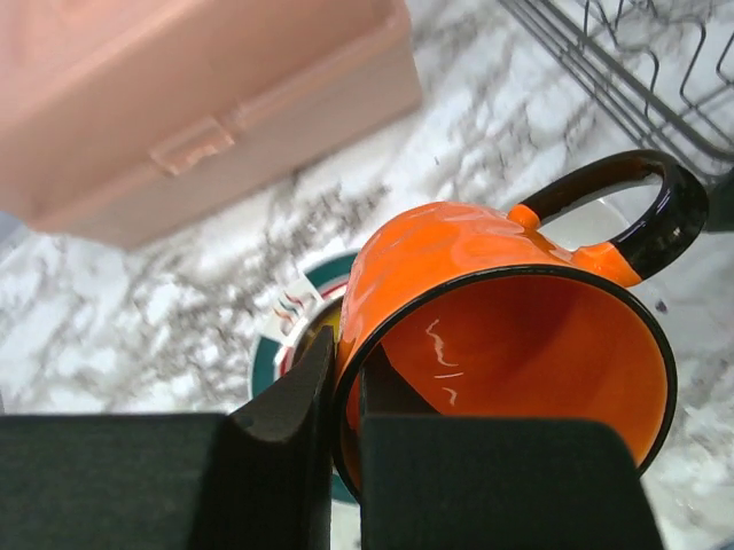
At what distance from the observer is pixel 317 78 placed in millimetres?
369

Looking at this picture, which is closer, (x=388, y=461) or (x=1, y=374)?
(x=388, y=461)

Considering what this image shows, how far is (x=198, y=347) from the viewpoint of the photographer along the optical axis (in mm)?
482

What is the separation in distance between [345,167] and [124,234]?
0.863 ft

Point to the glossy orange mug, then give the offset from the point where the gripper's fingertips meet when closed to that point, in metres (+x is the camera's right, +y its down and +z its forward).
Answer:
(505,309), offset (0.058, -0.007, 0.022)

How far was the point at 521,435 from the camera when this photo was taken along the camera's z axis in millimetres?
34

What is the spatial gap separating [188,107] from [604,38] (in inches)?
14.91

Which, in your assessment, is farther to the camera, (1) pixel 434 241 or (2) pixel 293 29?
(2) pixel 293 29

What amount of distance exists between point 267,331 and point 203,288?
159mm

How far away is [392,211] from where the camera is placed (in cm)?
44.2

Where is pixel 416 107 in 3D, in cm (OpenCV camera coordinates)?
(4.8, -17.9, 46.2)

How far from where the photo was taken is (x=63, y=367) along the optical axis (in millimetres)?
547

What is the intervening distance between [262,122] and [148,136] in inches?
3.87

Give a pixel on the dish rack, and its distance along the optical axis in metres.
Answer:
[642, 56], 0.394 metres

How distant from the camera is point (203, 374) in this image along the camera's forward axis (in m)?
0.471

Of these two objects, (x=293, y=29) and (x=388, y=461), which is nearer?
(x=388, y=461)

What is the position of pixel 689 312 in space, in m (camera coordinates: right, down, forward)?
(0.240, 0.024, 0.333)

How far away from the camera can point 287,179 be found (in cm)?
49.8

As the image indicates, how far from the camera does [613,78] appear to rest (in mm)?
399
